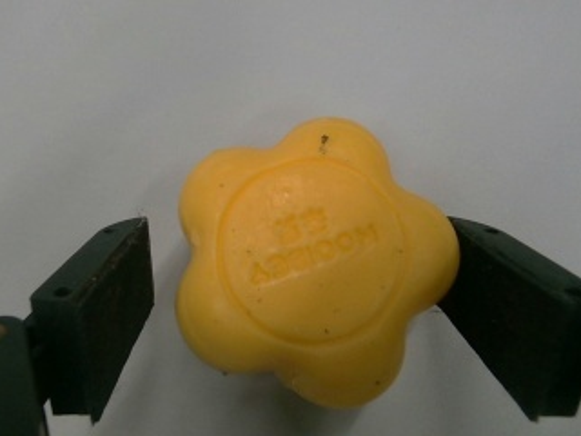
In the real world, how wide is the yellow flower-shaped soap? 57 millimeters
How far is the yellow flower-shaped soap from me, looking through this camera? 81 millimeters
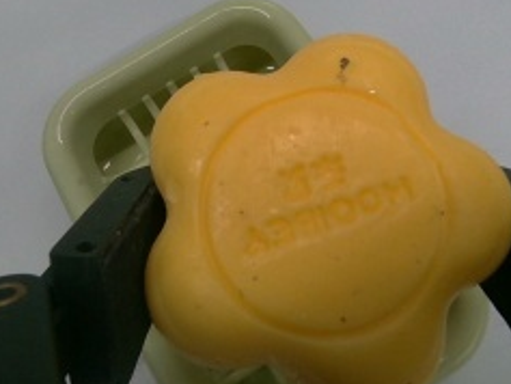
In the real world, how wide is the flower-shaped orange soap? 58 millimeters
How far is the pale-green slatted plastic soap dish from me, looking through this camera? 148 millimeters
